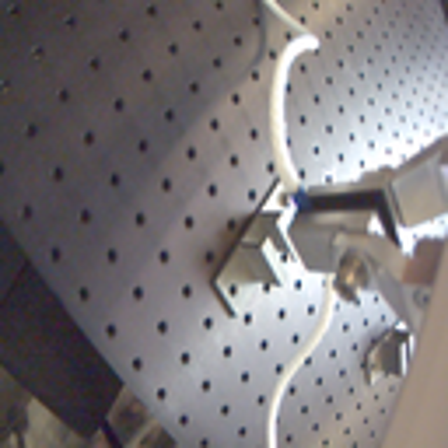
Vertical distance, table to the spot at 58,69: 0 inches
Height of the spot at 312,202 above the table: 5 inches
